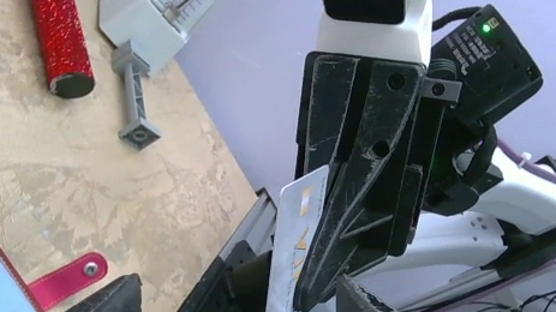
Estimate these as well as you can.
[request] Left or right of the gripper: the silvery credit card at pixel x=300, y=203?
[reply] Right.
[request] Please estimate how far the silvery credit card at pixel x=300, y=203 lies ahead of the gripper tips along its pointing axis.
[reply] Approximately 3.8 cm.
